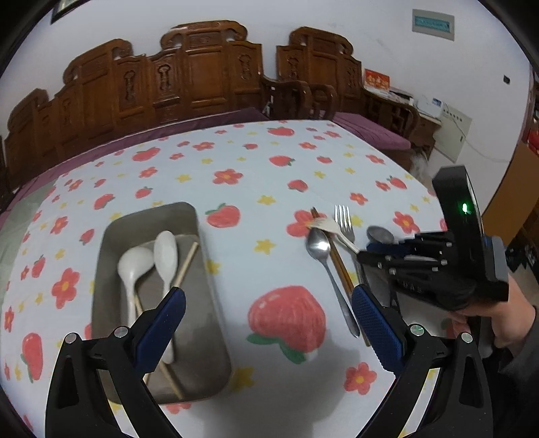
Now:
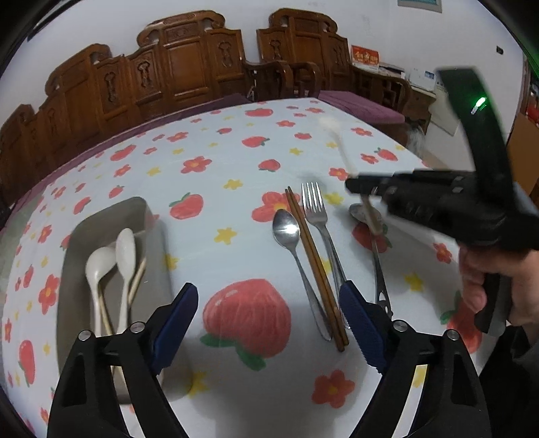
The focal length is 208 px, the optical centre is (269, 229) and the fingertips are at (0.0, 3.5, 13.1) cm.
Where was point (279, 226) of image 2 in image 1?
[313, 242]
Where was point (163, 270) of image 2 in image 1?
[207, 274]
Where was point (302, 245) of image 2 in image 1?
[332, 259]
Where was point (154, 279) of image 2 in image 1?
[201, 282]
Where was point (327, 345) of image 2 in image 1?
[356, 341]
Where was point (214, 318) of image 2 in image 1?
[259, 319]
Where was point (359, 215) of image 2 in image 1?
[376, 235]
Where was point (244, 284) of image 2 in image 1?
[284, 290]
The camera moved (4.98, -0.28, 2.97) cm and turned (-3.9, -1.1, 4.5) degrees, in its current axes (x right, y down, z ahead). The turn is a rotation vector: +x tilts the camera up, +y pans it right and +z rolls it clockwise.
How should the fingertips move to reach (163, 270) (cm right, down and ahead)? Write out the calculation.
Same point in image 1: (207, 274)
Lens distortion: too large to triangulate
Depth ≈ 18.4 cm
Right of the camera ≈ -10.5 cm
Down from the camera ≈ 4.1 cm
Offset = (right, down, depth) − fingertips = (-10.5, 4.1, 18.4) − (0.0, 3.5, 13.1) = (-10.5, 0.6, 5.3) cm
Between the fingers? no
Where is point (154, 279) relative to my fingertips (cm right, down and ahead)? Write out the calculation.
Same point in image 1: (201, 282)
Lens distortion: too large to triangulate
Depth ≈ 14.9 cm
Right of the camera ≈ -9.5 cm
Down from the camera ≈ 4.1 cm
Offset = (right, down, depth) − fingertips = (-9.5, 4.1, 14.9) − (0.0, 3.5, 13.1) = (-9.5, 0.6, 1.8) cm
Between the fingers? no
